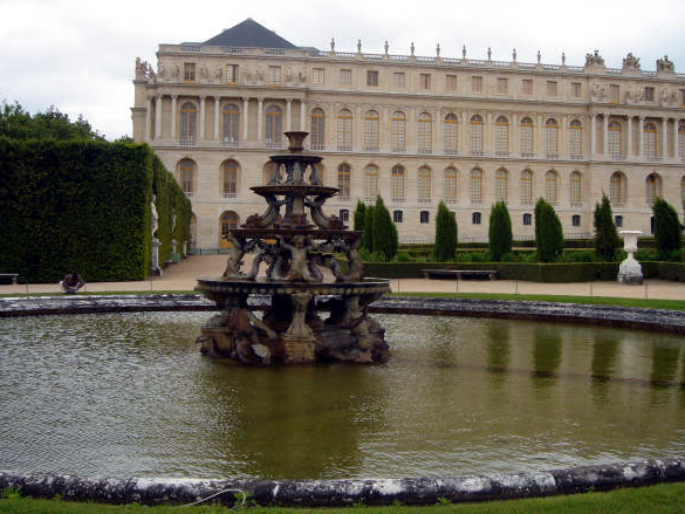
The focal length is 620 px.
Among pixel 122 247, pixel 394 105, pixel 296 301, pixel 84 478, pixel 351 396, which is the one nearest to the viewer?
pixel 84 478

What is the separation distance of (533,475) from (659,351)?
7.72m

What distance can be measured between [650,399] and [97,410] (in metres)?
6.34

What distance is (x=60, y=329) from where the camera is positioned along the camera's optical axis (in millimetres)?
12415

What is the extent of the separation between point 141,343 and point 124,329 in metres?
1.79

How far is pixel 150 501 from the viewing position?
13.0 feet

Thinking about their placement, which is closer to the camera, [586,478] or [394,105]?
[586,478]

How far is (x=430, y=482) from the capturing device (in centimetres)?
415

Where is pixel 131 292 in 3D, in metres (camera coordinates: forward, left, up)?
(18.82, 6.32, -1.05)

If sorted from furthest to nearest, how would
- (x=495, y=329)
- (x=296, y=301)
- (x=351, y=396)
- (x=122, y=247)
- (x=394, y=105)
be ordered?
(x=394, y=105)
(x=122, y=247)
(x=495, y=329)
(x=296, y=301)
(x=351, y=396)

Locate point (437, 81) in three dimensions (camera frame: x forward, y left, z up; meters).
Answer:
(55.95, -8.53, 15.80)

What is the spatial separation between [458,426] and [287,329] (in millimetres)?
4485

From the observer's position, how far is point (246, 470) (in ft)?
16.4

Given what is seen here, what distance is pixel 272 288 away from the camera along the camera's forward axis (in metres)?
9.89

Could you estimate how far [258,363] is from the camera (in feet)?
31.7

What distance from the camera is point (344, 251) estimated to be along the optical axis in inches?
434

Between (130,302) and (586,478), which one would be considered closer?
(586,478)

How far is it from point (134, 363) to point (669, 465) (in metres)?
7.29

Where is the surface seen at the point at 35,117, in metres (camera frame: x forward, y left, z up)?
(50.11, 24.50, 11.13)

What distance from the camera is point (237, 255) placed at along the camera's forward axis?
10961 mm

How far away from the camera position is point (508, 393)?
303 inches

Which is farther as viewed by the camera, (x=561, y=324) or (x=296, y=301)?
(x=561, y=324)

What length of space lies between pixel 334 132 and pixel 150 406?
49.6 meters
